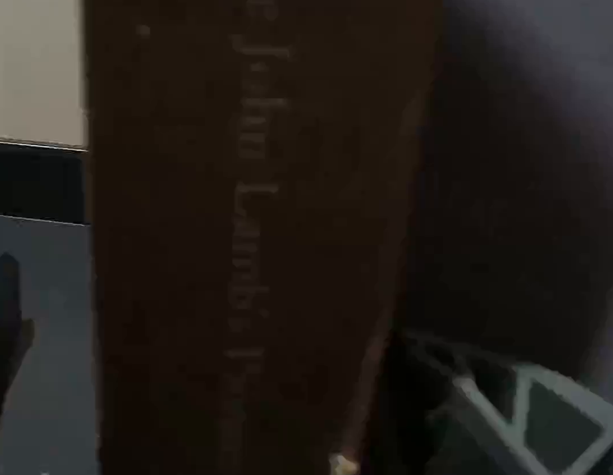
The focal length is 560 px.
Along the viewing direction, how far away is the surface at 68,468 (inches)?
about 7.8 inches
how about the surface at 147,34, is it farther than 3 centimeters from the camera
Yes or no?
yes
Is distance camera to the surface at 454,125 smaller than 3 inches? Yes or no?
no
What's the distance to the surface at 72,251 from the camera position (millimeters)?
about 335 millimeters
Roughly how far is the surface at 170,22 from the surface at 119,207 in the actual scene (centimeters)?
about 2.4 centimeters
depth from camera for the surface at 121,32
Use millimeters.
about 63 millimeters
